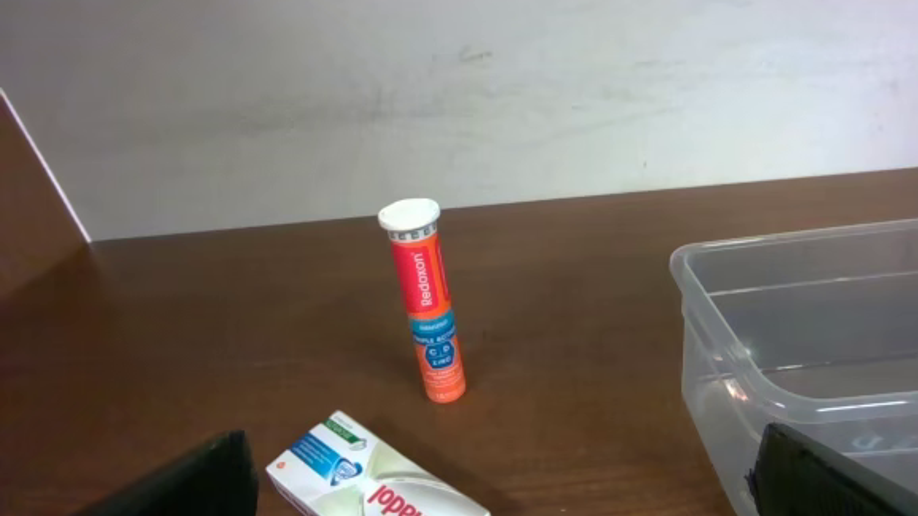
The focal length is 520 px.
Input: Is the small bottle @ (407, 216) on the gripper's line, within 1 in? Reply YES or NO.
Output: NO
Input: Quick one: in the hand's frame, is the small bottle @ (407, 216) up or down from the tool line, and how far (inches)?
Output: It's 0.9 in down in the gripper's frame.
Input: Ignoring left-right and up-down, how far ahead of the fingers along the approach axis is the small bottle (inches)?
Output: About 7.6 in along the axis.
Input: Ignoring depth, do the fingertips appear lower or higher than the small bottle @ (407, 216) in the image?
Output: In the image, the fingertips appear lower than the small bottle @ (407, 216).
